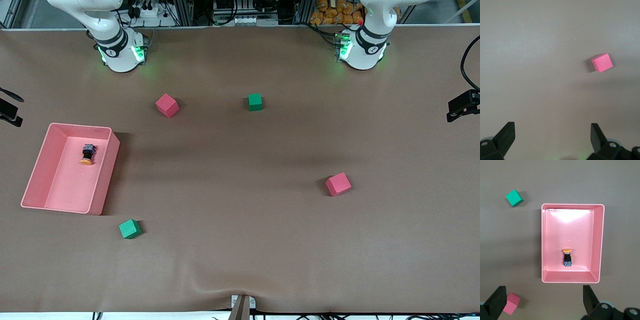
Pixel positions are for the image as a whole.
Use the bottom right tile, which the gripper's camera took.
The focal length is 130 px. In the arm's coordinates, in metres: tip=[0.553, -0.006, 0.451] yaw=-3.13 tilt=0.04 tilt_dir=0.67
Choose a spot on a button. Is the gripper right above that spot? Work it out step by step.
Button: pixel (568, 257)
Going straight down, the gripper lands at: (553, 238)
Offset right in the picture ≈ 0.066 m
Offset up in the picture ≈ -0.084 m
Picture right, in the arm's axes = (cos(yaw), sin(yaw)) = (cos(-3.13), sin(-3.13)) = (-1.000, -0.012)
Picture up, in the arm's axes = (-sin(yaw), cos(yaw)) = (0.012, -1.000)
Move = offset right × picture right + offset up × picture up = 0.066 × (-1.000, -0.012) + (-0.084) × (0.012, -1.000) = (-0.067, 0.083) m
Target = tip + move = (0.553, -0.006) + (-0.067, 0.083) = (0.486, 0.077) m
Length of the move = √((-0.067)² + 0.083²) = 0.107 m
Lined up (within 0.02 m)? 0.107 ≥ 0.02, so no
